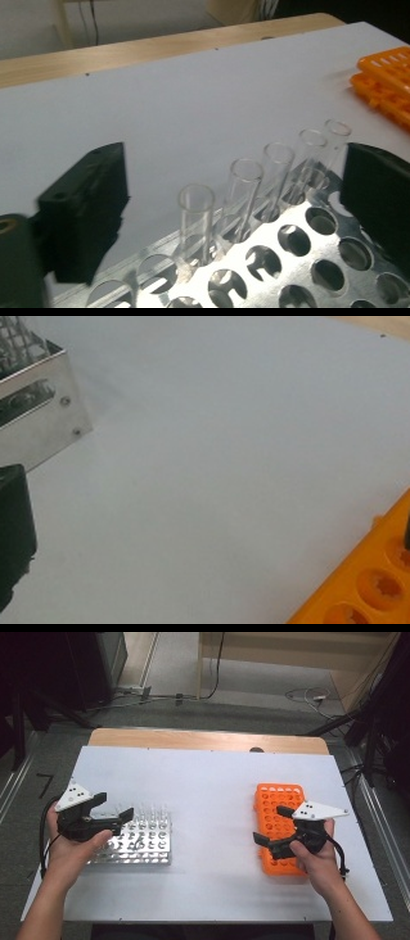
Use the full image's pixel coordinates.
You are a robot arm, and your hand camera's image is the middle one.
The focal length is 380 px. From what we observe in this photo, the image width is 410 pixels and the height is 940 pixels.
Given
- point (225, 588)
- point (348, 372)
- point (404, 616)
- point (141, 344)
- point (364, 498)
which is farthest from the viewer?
point (141, 344)

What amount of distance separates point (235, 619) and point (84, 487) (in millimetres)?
143

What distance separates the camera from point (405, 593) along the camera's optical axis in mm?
153

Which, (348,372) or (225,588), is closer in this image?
(225,588)

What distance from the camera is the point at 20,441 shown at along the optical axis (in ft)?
0.881

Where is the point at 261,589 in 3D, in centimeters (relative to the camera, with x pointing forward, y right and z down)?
(20.9, 3.1, 6.7)

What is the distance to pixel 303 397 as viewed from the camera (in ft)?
1.056

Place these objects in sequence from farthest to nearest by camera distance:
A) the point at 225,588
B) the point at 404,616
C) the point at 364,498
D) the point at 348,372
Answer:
the point at 348,372 > the point at 364,498 > the point at 225,588 > the point at 404,616

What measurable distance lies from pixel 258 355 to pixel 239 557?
221mm

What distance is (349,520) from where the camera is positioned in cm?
23.5

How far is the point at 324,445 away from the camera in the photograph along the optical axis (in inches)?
11.07

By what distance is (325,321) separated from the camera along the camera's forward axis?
0.403 meters

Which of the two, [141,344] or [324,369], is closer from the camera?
[324,369]

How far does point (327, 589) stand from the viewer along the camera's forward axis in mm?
157

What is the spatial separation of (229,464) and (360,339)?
8.15 inches

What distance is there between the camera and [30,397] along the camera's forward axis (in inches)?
10.48

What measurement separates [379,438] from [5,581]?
27.1 cm

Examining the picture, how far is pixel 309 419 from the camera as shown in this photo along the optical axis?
30.2 centimetres

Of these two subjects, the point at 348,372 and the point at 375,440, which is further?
the point at 348,372

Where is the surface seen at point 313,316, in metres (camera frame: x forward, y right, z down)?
(0.413, 0.116, -0.164)

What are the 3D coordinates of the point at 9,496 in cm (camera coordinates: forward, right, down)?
(7.5, -4.0, 0.5)

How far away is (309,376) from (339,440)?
8.5 cm

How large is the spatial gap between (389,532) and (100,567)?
0.160 metres
